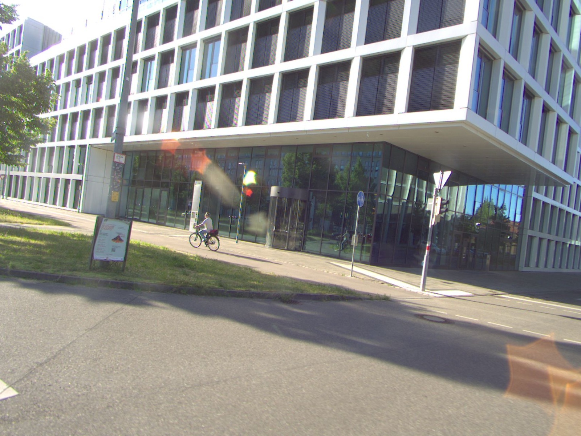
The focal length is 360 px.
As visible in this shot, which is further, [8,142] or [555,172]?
[555,172]

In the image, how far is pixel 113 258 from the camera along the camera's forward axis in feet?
25.3

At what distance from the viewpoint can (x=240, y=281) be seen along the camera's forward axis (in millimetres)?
9118

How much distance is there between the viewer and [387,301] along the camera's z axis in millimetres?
9513

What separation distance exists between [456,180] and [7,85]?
2809cm

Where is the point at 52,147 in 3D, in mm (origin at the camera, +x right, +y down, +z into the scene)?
(-26951, -7678, 41607)

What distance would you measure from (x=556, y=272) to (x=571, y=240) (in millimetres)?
5656

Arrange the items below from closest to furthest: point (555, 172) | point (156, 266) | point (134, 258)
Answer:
point (156, 266), point (134, 258), point (555, 172)

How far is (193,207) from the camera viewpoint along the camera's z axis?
88.4ft

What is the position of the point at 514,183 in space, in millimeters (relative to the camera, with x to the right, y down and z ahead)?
(16506, -2432, 26065)

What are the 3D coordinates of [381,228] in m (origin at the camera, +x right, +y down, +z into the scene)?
(4.91, 0.54, 19.25)

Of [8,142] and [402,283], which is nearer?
[402,283]

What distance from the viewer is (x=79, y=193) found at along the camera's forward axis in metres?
37.0

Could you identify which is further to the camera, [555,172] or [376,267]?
[555,172]

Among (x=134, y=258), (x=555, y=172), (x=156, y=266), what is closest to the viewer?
(x=156, y=266)

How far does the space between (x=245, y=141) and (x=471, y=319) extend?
60.1 feet

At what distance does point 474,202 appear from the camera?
25.9m

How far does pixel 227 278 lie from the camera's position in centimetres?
929

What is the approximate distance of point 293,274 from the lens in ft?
42.0

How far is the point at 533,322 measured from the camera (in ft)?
28.7

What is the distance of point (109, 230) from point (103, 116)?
3135cm

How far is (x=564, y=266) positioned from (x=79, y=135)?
55.2 metres

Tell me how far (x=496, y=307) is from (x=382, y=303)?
4328 mm
